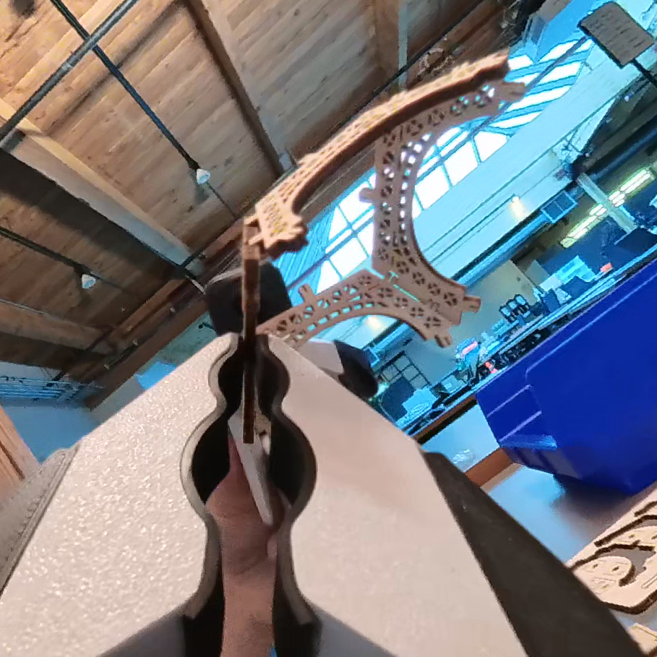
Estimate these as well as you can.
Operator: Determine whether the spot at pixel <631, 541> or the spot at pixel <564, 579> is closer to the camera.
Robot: The spot at pixel <564, 579>.
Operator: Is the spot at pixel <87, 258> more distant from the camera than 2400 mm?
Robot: Yes.
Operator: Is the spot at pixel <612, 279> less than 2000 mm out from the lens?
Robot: No.
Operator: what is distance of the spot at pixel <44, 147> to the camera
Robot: 3138 mm.
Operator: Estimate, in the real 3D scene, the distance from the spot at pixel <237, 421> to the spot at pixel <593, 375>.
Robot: 299 mm.
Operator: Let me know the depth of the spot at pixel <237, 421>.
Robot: 165 mm.
